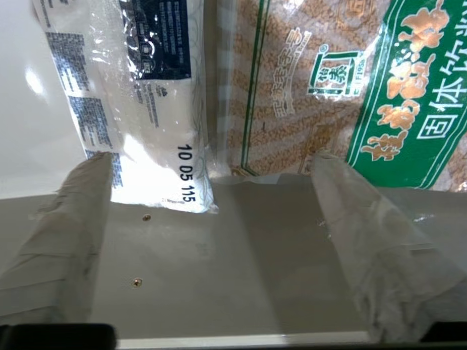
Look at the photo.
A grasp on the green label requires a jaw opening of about 1.2 inches.
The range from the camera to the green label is 7.8 inches.
